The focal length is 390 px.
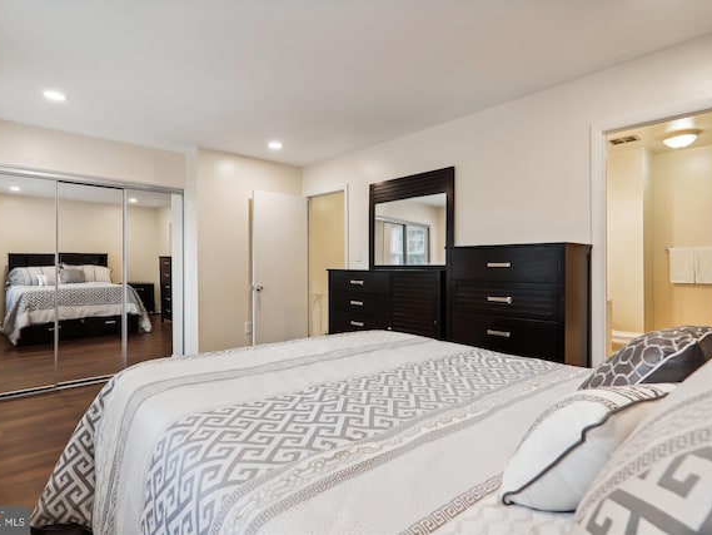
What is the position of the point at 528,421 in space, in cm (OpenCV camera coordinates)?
(48, 43, 111)

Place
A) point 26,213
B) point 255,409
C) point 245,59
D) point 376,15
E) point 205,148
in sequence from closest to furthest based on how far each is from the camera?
point 255,409 < point 376,15 < point 245,59 < point 26,213 < point 205,148

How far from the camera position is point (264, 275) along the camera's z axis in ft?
15.0

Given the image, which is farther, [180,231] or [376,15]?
[180,231]

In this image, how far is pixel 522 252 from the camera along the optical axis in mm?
2608

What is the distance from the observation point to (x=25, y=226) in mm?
3457

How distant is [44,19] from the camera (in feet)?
6.47

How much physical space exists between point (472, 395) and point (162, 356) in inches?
154

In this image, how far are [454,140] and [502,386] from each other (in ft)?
8.51

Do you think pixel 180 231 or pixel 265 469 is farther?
pixel 180 231

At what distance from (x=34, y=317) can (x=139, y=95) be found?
7.53ft

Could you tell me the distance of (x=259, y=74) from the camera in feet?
8.58

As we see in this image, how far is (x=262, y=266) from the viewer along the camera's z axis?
456 cm

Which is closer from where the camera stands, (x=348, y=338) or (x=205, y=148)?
(x=348, y=338)

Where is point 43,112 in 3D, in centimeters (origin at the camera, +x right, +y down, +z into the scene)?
(-261, -129, 318)

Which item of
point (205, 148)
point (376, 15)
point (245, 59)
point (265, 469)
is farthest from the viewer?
point (205, 148)

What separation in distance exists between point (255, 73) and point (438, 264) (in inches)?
86.3

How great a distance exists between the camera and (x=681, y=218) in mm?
4355

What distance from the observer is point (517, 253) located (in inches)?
104

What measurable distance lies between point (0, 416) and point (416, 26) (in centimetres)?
399

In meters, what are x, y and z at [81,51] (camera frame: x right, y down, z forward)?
(-1.63, -1.28, 2.28)

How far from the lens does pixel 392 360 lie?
182cm

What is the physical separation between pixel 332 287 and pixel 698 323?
12.5 ft
